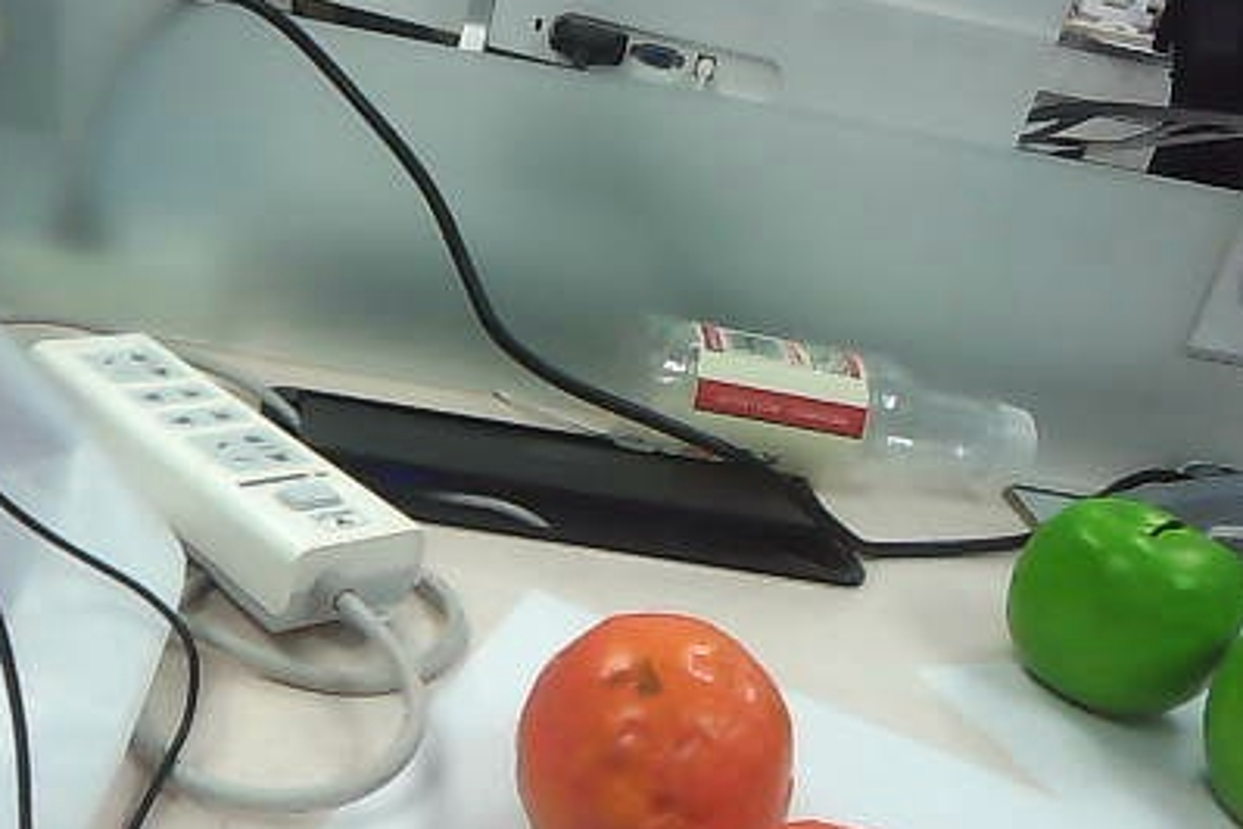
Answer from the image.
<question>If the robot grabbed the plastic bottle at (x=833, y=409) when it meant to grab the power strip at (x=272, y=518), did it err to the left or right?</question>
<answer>Right</answer>
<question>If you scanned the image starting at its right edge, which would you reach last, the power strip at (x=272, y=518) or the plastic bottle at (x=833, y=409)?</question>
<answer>The power strip</answer>
